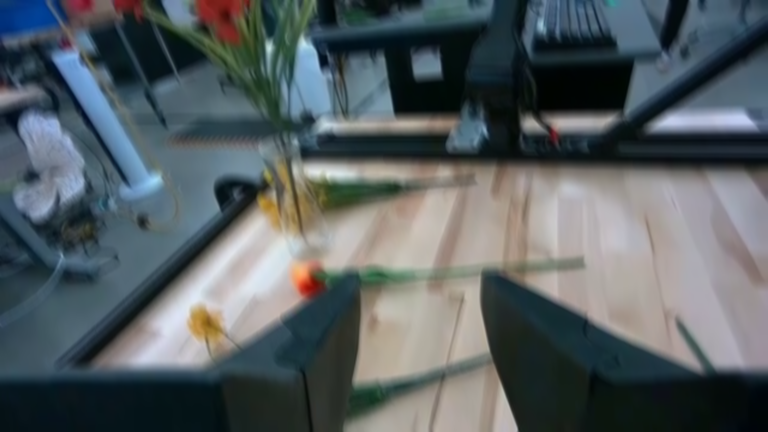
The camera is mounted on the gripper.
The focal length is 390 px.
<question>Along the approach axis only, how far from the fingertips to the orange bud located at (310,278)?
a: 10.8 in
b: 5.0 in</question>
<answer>a</answer>
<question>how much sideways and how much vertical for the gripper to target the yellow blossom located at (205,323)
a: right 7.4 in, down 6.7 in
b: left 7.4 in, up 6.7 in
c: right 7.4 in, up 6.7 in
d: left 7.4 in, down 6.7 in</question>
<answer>d</answer>
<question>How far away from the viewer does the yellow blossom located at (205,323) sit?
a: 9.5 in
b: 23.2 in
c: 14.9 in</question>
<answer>c</answer>
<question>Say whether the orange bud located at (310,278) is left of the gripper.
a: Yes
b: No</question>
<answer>a</answer>
